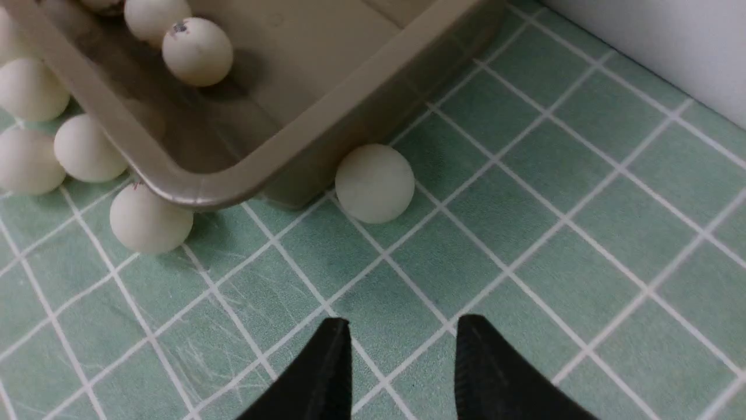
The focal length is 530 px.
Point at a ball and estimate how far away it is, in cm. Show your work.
Position in the image: (374, 181)
Edge pixels: (335, 184), (414, 184)
Size in pixels = 414 - 335 = 79 px
True size ≈ 4.0 cm
Distance from the camera = focal length * true size / size in pixels = 530 * 4.0 / 79 = 26.8 cm
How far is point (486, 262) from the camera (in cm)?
25.8
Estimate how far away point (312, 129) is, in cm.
19.5
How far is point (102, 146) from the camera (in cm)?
29.7
